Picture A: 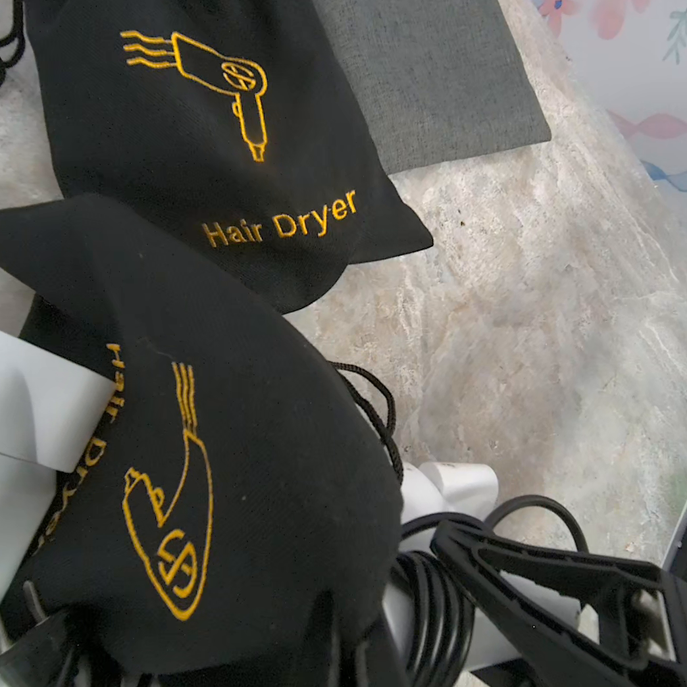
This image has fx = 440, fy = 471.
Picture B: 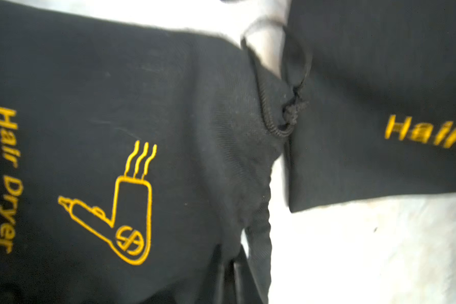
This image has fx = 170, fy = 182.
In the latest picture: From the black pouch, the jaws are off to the left as seen in the photo.
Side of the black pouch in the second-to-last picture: left.
